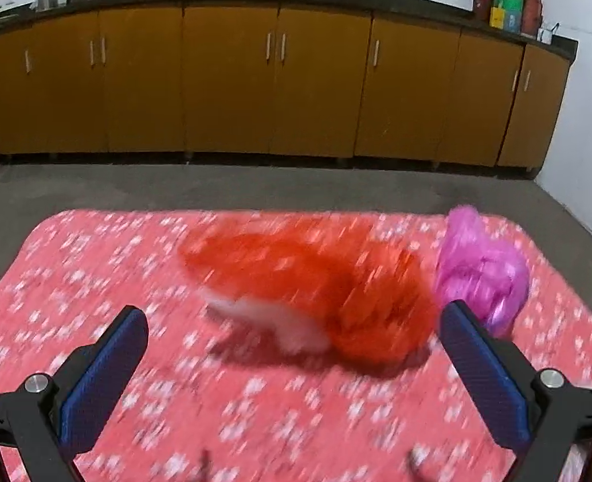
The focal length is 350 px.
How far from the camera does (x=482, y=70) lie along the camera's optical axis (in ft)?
4.332

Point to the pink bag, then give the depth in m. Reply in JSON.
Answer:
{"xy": [480, 274], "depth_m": 0.220}

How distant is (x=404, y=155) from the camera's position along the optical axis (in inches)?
62.13

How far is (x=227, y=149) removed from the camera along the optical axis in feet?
4.940

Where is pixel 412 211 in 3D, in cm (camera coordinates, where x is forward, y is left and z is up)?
(135.0, -46.3, 11.2)

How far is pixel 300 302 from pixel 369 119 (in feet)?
4.673

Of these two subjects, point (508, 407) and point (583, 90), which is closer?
point (508, 407)

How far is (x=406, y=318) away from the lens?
0.199 metres

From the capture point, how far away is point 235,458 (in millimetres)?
166

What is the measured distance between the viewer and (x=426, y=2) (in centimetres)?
156.5

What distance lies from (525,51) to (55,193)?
2.272 m

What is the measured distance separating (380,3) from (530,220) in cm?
116.0

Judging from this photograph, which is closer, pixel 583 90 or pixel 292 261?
pixel 292 261

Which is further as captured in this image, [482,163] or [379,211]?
[482,163]

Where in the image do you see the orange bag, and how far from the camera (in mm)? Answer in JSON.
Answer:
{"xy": [320, 286], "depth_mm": 185}

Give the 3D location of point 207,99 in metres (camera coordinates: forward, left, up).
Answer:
(1.353, 0.373, 0.583)

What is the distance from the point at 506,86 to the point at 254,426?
1779 mm

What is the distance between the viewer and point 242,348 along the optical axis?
0.751 ft

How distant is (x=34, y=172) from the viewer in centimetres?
138.7
